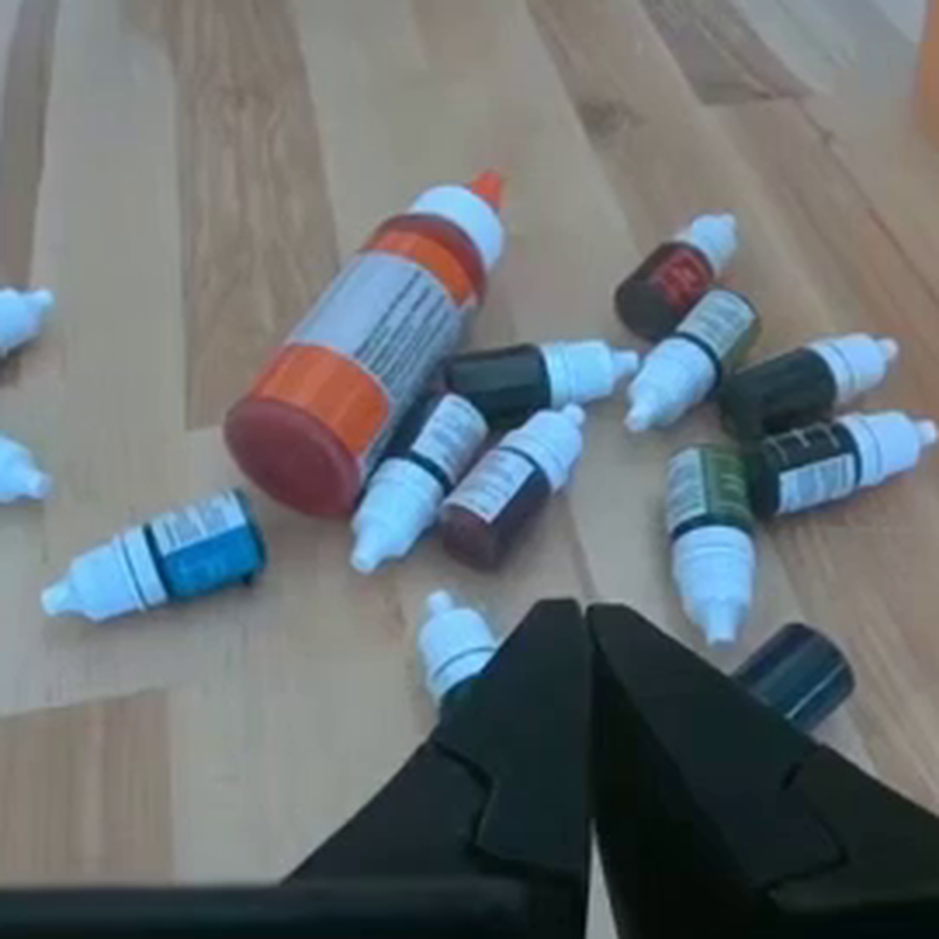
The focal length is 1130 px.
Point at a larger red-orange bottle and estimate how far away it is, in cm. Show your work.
Location: (344, 379)
Edges: (324, 299), (436, 369)
Size in the image = √((436 - 324)² + (369 - 299)²) = 132 px
True size ≈ 3.1 cm
Distance from the camera = focal length × true size / size in the image = 1130 × 3.1 / 132 = 26.5 cm
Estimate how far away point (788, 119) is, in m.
0.378
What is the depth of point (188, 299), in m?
0.322
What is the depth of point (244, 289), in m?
0.324
